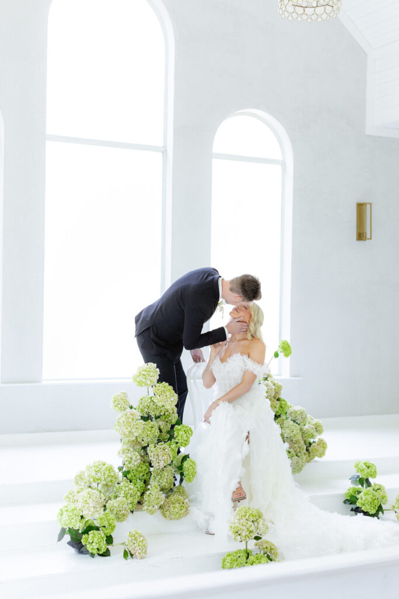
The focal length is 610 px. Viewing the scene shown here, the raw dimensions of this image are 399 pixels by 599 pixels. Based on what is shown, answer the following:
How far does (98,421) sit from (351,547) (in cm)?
287

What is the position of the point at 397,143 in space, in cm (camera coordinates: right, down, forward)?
(228, -180, 701)

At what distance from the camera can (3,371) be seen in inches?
209

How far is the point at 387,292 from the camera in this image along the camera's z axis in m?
6.95

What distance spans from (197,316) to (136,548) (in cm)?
138

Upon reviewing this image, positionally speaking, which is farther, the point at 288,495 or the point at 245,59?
the point at 245,59

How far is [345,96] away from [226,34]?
1.50 metres

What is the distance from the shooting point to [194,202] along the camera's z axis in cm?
598

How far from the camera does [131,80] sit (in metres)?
5.86

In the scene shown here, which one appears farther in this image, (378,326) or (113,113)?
(378,326)

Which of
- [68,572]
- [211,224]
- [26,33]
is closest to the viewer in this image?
[68,572]

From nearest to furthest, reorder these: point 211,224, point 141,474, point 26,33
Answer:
1. point 141,474
2. point 26,33
3. point 211,224

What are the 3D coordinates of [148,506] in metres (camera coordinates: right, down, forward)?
(-0.30, 1.21, 3.56)

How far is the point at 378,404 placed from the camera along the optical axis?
22.6ft

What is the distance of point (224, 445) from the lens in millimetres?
3623

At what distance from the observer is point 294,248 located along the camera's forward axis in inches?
254

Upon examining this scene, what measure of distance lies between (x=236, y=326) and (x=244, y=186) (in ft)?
9.62

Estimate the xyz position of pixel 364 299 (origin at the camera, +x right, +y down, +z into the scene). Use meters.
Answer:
(1.84, 0.00, 6.82)

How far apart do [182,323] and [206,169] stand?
8.15 feet

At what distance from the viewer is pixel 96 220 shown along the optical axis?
5.82 metres

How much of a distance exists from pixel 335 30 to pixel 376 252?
8.04 feet

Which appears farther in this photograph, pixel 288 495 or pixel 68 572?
pixel 288 495

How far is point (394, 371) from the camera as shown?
275 inches
